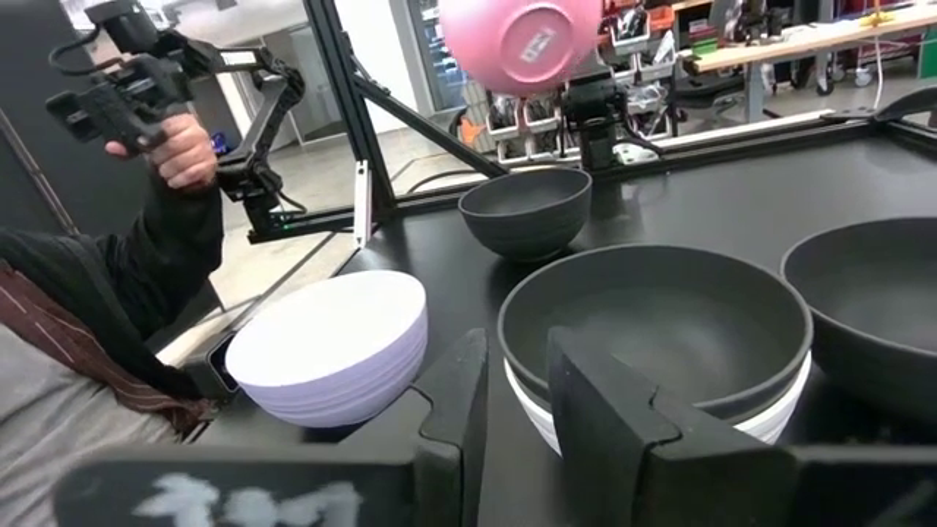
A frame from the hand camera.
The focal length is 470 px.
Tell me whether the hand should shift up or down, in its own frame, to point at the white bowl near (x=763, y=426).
down

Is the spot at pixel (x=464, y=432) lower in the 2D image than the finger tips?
yes

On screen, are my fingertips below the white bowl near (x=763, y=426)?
no

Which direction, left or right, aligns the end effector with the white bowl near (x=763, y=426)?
right

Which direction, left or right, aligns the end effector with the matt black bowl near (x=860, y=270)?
right

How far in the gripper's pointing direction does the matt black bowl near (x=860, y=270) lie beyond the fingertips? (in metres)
0.196 metres

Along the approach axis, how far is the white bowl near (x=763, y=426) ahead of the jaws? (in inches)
2.5 inches

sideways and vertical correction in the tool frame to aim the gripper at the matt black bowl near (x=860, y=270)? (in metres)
right by 0.250 metres / down by 0.057 metres

